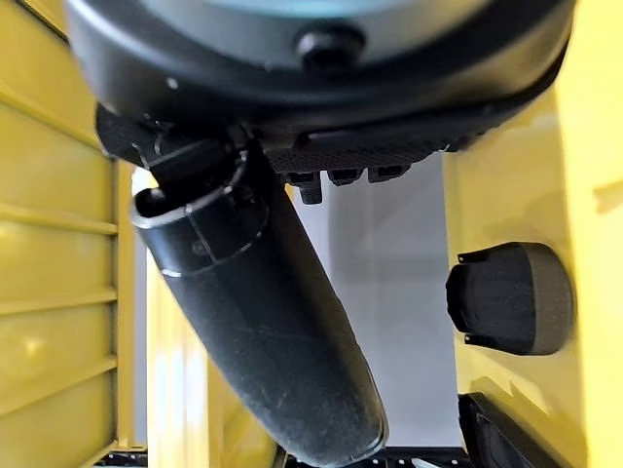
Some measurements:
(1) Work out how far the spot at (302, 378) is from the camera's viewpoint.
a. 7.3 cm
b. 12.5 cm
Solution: a
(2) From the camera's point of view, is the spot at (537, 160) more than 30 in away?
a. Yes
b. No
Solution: b
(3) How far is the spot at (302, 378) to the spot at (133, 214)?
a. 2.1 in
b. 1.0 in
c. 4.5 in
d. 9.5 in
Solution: a
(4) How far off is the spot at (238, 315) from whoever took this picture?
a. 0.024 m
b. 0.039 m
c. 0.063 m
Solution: c
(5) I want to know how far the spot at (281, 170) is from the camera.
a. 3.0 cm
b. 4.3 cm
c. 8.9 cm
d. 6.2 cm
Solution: c
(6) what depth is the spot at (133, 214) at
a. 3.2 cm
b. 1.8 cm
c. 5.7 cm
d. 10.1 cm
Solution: c
